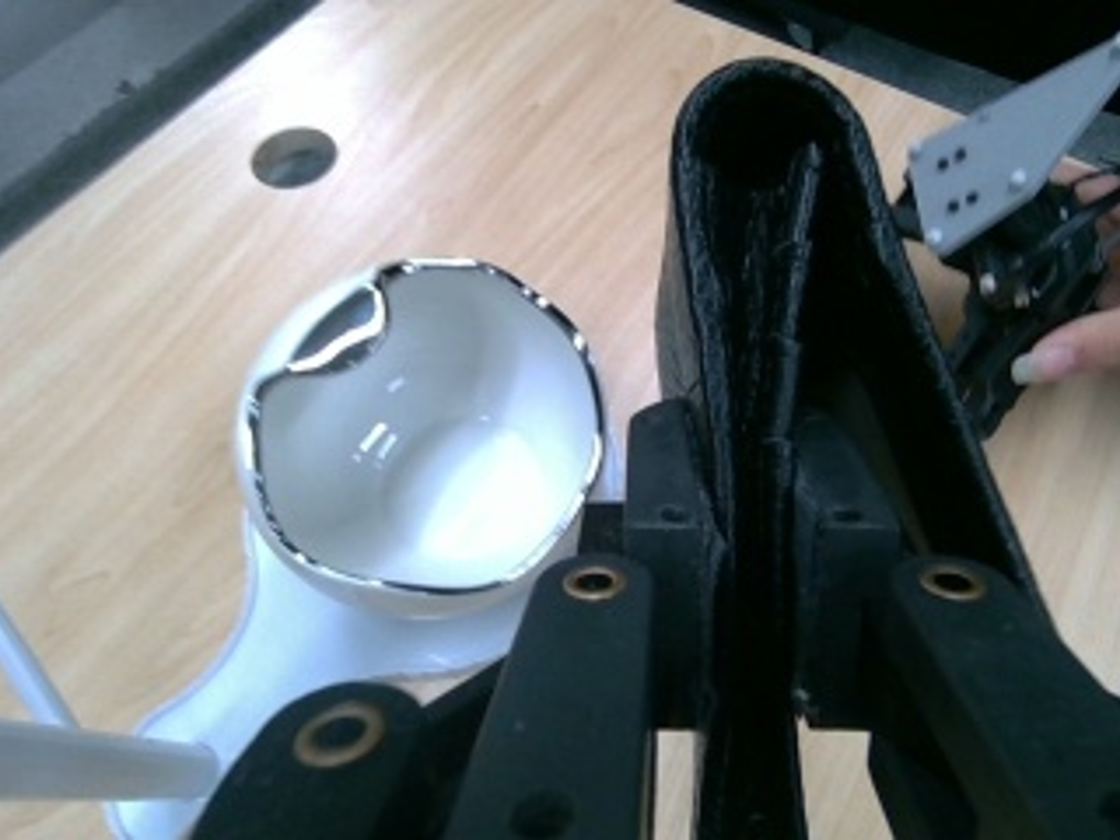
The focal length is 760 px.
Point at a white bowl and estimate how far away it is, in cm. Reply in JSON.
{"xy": [421, 418], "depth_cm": 34.7}
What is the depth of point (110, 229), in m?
0.42
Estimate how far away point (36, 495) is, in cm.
34.9
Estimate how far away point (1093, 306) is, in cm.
32.4
